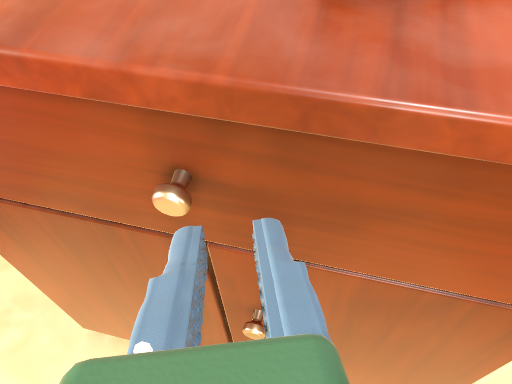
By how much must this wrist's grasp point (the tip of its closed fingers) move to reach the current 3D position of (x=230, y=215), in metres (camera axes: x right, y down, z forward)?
(-0.006, -0.004, 0.105)

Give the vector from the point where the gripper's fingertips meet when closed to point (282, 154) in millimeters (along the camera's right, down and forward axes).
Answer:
(24, -38, 44)

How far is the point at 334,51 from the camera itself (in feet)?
0.580

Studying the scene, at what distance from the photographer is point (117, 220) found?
1.049 feet

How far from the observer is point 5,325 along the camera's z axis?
2.426 ft

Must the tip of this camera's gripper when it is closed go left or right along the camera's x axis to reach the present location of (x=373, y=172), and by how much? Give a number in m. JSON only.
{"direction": "right", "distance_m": 0.068}

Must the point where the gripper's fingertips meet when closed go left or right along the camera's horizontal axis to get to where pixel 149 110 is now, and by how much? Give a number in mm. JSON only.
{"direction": "left", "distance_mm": 43}

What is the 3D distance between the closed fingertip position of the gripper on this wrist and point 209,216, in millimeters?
114

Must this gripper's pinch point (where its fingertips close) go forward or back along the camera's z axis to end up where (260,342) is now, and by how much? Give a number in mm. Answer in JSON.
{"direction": "back", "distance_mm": 119}

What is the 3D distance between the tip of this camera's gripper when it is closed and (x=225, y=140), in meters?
0.065

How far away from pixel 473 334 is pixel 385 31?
25.4 cm

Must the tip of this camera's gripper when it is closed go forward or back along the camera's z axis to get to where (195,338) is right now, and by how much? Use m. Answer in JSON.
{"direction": "back", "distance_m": 0.053}

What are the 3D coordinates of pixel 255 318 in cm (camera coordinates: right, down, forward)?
(0.0, 11.9, 39.6)

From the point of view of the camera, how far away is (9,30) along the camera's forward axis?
0.195 metres

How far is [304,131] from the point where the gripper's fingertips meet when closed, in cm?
5.7

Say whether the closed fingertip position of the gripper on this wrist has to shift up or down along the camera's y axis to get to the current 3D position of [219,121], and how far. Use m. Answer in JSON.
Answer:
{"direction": "up", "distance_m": 0.054}

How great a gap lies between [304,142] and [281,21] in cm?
5.6

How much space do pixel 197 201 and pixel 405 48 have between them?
0.496ft

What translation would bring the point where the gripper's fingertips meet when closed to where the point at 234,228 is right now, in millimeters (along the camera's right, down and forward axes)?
(-4, 5, 117)

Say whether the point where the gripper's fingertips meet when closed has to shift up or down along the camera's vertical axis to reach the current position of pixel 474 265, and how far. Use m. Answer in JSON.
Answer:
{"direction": "down", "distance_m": 0.024}
